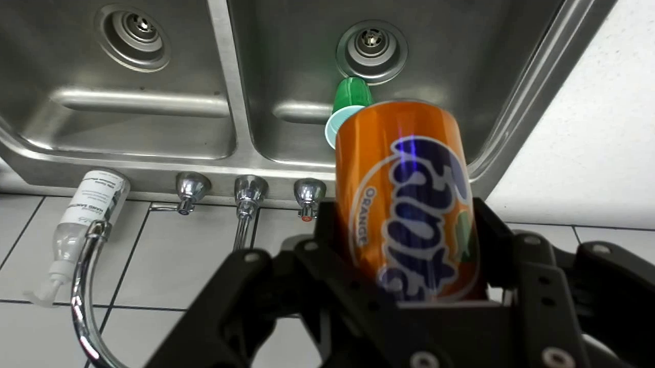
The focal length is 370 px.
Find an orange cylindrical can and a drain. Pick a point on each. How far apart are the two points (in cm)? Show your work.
Orange cylindrical can: pixel (406, 225), depth ≈ 12.8 cm
Drain: pixel (371, 47), depth ≈ 63.7 cm
Gap in the image plane ≈ 24.5 cm
Depth gap = 63.7 − 12.8 = 50.9 cm
Straight-line distance = √(gap in the image plane² + depth gap²) = √(24.5² + 50.9²) = 56.5 cm
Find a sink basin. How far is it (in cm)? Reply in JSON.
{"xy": [157, 88], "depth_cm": 65.2}
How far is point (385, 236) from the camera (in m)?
0.129
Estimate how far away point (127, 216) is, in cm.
69.5
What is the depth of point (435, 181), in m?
0.133
